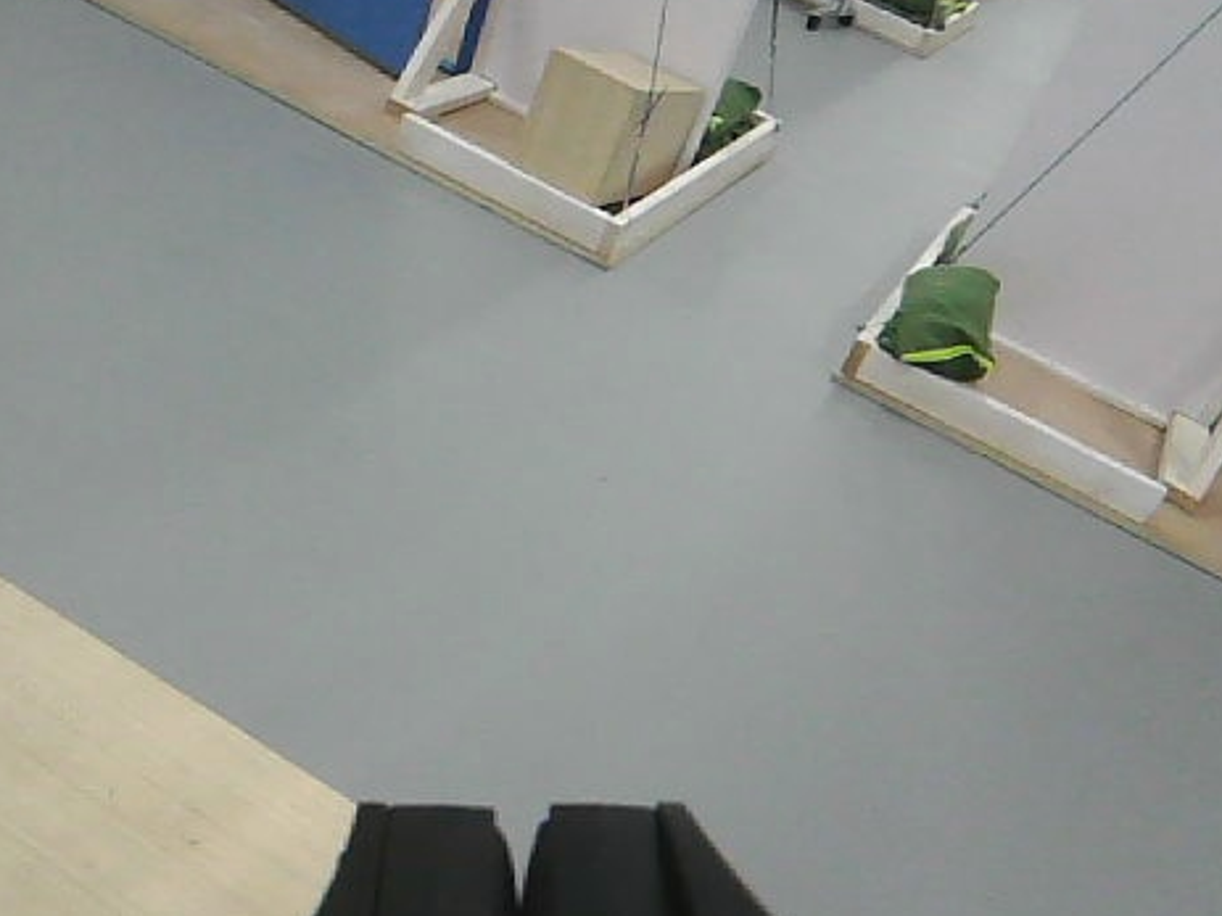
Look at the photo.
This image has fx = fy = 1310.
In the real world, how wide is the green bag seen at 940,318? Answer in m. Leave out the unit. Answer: 0.20
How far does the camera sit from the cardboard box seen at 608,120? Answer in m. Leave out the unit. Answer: 2.56
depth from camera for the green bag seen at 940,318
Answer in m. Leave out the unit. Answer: 2.48
